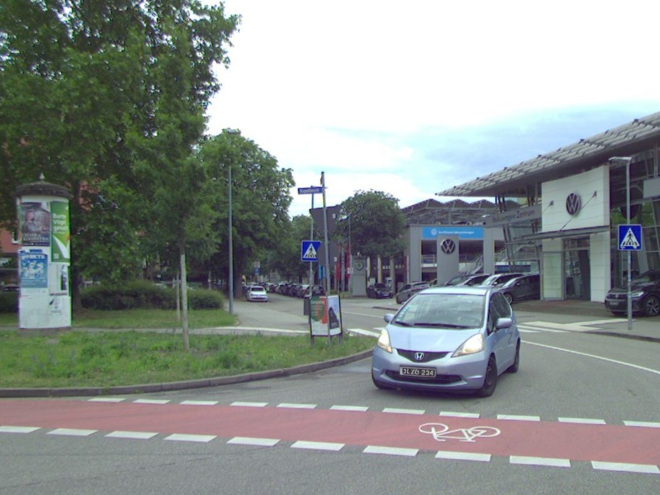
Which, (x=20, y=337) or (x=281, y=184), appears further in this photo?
(x=281, y=184)

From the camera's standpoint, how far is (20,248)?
17520 millimetres

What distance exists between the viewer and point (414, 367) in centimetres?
863

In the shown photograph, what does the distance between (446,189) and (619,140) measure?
16.2 meters

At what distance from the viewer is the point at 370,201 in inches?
2530

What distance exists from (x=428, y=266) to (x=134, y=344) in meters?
56.0

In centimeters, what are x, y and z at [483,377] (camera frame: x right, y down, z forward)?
(207, 169, 850)

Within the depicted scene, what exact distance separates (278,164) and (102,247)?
41.7 meters

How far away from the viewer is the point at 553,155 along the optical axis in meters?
31.3

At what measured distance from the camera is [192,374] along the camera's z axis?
33.1 ft

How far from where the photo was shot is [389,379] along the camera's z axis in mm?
8967

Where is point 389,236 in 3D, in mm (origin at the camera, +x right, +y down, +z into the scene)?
(6414, -1109, 67689)

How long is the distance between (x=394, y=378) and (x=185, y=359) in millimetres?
4502

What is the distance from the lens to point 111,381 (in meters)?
9.39

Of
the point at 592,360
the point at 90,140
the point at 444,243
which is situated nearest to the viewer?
the point at 592,360

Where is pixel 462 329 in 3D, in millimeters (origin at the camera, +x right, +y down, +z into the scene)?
(1861, 1106, 8865)

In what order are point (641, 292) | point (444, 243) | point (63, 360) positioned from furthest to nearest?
point (444, 243), point (641, 292), point (63, 360)

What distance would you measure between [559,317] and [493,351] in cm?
1730

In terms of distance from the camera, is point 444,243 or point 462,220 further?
point 462,220

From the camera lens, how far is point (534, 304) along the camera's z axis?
31916mm

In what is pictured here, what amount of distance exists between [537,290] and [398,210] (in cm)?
3045

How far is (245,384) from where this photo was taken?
983cm

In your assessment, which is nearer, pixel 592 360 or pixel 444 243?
pixel 592 360
